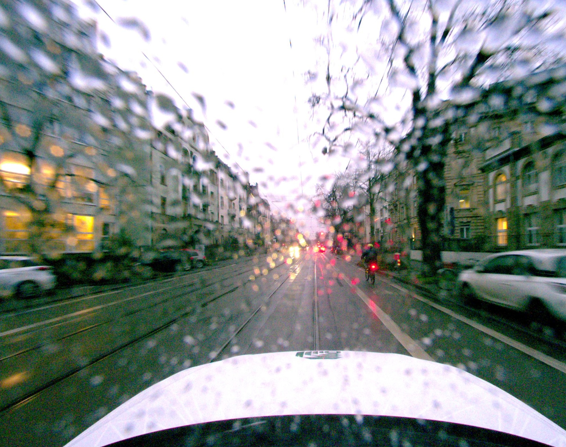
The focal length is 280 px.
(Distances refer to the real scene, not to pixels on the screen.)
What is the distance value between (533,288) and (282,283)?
27.8ft

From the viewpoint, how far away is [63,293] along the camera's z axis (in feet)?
36.5

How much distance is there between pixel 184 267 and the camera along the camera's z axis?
20.7 metres

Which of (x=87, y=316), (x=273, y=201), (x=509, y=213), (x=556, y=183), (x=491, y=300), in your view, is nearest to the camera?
(x=491, y=300)

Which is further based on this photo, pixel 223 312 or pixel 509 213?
pixel 509 213

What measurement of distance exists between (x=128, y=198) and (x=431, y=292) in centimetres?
3070

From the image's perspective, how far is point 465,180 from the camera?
30638 millimetres

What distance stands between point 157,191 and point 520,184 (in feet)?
111

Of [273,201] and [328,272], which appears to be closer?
[328,272]

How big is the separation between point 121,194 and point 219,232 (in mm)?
16205

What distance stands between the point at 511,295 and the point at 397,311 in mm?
2366

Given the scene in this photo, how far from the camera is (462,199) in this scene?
114 feet

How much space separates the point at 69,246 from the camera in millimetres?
22588

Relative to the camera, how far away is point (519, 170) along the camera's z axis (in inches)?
731

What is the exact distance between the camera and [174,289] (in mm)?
11125

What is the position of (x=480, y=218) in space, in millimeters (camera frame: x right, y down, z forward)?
(22732, -610, 29639)

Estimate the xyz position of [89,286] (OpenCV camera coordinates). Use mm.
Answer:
(-8356, 2757, 13020)

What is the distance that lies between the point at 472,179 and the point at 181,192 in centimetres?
3504

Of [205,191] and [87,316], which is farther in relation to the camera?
[205,191]

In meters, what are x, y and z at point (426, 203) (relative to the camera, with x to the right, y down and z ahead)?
(6.01, -0.81, 11.05)

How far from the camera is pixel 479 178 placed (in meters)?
30.0

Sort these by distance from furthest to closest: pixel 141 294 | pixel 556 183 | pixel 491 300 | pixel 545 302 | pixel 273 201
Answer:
1. pixel 273 201
2. pixel 556 183
3. pixel 141 294
4. pixel 491 300
5. pixel 545 302

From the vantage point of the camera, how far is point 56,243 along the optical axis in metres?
19.1
